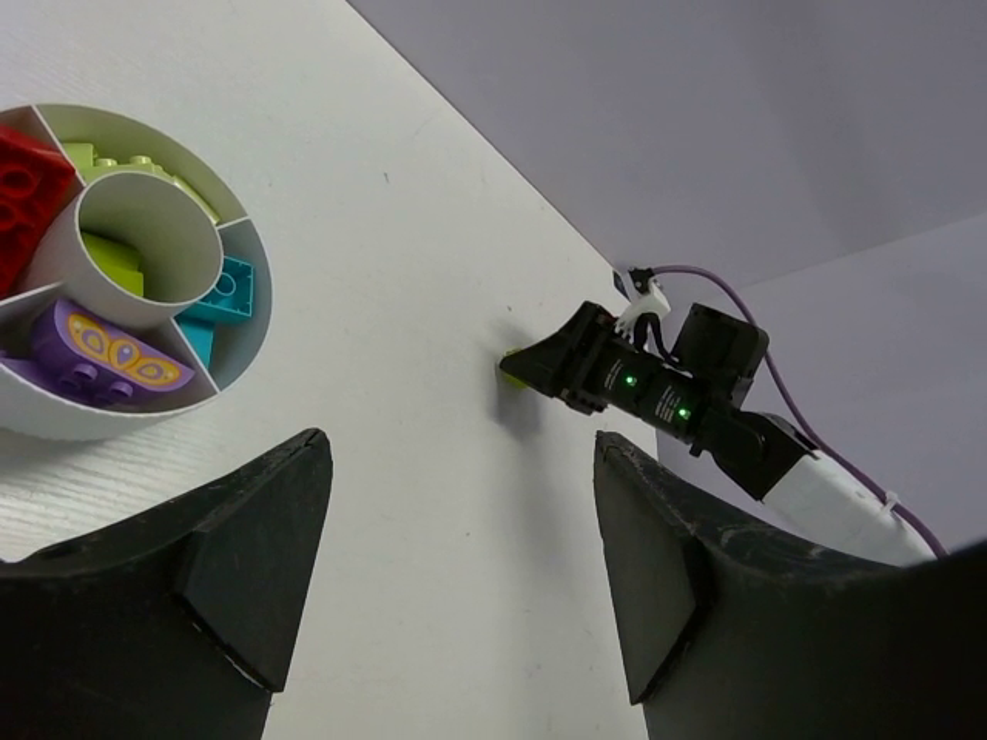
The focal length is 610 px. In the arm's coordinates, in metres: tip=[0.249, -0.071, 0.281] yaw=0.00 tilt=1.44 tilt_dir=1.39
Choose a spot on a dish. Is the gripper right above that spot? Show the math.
Dish: pixel (108, 421)
Spot straight below the gripper: (40, 556)
Gap right in the image ~ -0.015 m (measured parallel to the ground, though from here the point appears right of the landing spot)
Gap up in the image ~ 0.048 m
Image right, in the arm's axes = (cos(yaw), sin(yaw)) = (cos(0.00), sin(0.00)) = (1.000, 0.000)
Image up, in the arm's axes = (-sin(yaw), cos(yaw)) = (0.000, 1.000)
Move = gap right * image right + gap up * image up = -0.015 * (1.000, 0.000) + 0.048 * (0.000, 1.000) = (-0.015, 0.048) m
Target = tip + move = (0.249, -0.071) + (-0.015, 0.048) = (0.234, -0.023) m
Distance to move = sqrt((-0.015)**2 + 0.048**2) = 0.050 m
Lined up (within 0.02 m)? 0.050 >= 0.02, so no
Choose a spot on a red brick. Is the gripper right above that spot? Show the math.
Red brick: pixel (28, 191)
Spot straight below the gripper: (40, 556)
Gap right in the image ~ -0.076 m
Gap up in the image ~ 0.124 m
Image right, in the arm's axes = (cos(yaw), sin(yaw)) = (cos(0.00), sin(0.00)) = (1.000, 0.000)
Image up, in the arm's axes = (-sin(yaw), cos(yaw)) = (0.000, 1.000)
Move = gap right * image right + gap up * image up = -0.076 * (1.000, 0.000) + 0.124 * (0.000, 1.000) = (-0.076, 0.124) m
Target = tip + move = (0.249, -0.071) + (-0.076, 0.124) = (0.173, 0.053) m
Distance to move = sqrt((-0.076)**2 + 0.124**2) = 0.145 m
Lined up (within 0.02 m)? 0.145 >= 0.02, so no
